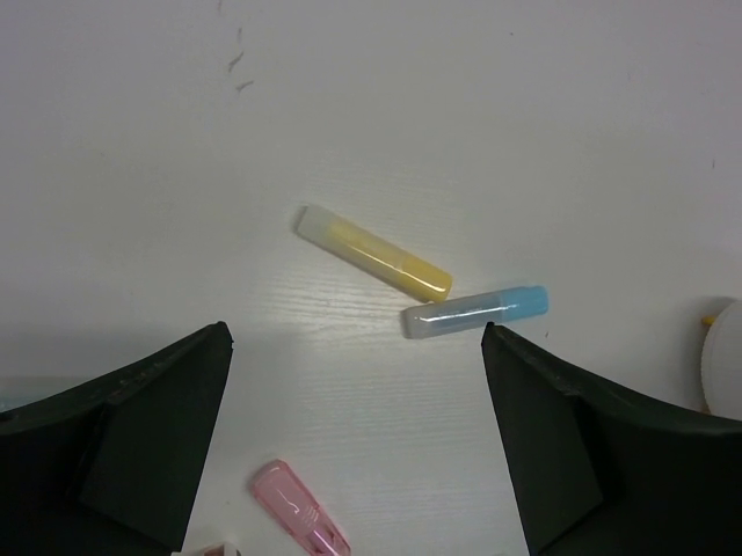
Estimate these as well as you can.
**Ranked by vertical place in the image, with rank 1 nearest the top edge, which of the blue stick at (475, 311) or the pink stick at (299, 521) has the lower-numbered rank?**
the blue stick

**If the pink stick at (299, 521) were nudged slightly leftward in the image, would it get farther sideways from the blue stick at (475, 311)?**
yes

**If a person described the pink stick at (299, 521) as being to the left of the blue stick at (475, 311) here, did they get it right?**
yes

